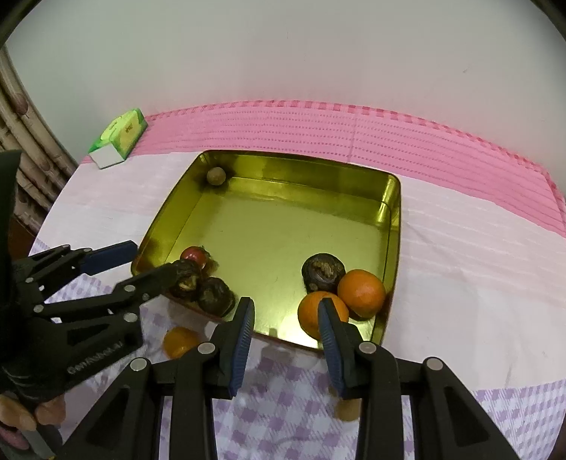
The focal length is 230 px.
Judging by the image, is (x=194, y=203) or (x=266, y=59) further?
(x=266, y=59)

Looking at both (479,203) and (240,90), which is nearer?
(479,203)

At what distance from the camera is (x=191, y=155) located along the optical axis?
352 mm

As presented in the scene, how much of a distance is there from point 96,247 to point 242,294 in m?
0.275

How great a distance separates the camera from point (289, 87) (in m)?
0.370

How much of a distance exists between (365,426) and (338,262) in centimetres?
16.4

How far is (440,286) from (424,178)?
0.494 ft

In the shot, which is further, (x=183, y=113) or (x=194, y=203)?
(x=183, y=113)

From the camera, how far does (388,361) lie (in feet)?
0.209

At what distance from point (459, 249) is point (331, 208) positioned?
16.0cm

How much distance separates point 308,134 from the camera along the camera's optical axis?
33.4 centimetres

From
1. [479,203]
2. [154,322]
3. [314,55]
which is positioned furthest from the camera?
[314,55]

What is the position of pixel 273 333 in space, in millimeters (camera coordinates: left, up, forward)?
(8, -93, 194)

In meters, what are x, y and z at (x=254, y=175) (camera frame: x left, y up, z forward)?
(0.037, 0.070, 0.290)

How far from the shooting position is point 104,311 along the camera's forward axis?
0.300 feet

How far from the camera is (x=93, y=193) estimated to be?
36.6 centimetres

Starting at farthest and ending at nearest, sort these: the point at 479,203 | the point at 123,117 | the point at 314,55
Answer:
the point at 123,117 > the point at 314,55 > the point at 479,203

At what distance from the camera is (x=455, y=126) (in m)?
0.303

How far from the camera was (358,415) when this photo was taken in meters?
0.131

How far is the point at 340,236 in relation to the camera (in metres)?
0.237

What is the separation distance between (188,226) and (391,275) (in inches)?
9.15

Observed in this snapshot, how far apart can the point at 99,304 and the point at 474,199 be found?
1.311 feet

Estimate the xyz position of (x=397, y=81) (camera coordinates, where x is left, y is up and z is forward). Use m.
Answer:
(-0.187, 0.251, 0.294)
